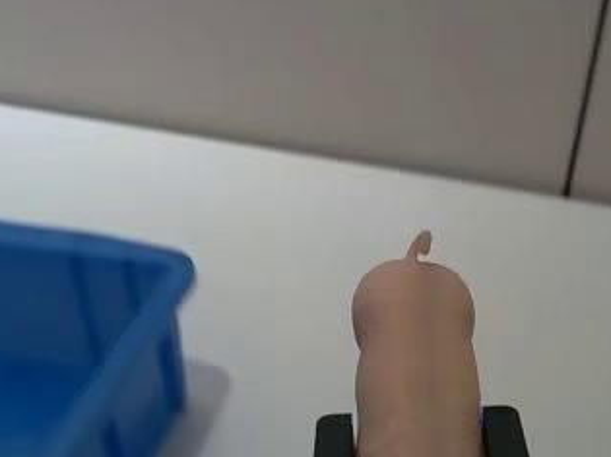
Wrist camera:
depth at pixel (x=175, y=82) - 54 cm.
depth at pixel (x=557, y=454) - 31 cm.
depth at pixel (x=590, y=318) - 38 cm.
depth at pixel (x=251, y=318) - 39 cm.
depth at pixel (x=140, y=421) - 30 cm.
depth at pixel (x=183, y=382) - 34 cm.
